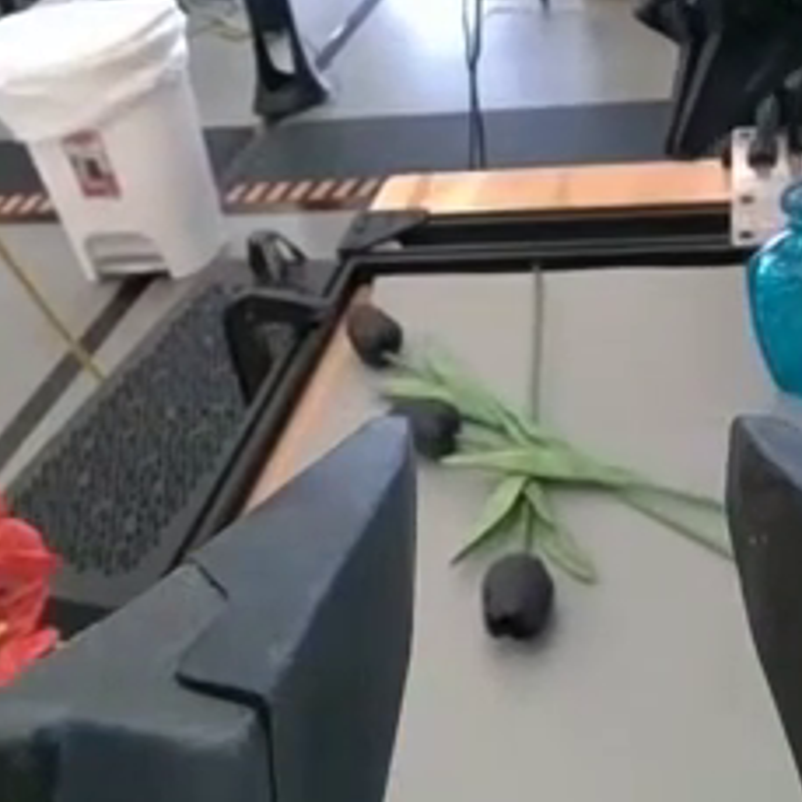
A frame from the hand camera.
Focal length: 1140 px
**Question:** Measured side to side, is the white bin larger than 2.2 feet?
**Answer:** No.

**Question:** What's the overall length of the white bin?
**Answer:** 2.0 feet.

